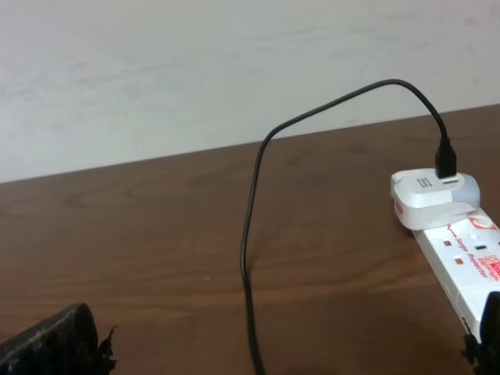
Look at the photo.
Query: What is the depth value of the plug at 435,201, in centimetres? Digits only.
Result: 32.2
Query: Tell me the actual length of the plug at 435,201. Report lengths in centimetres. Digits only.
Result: 7.2
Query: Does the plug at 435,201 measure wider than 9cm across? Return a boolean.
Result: False
